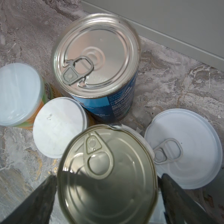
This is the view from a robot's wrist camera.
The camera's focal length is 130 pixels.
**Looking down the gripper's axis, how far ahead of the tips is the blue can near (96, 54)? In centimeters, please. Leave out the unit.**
7.0

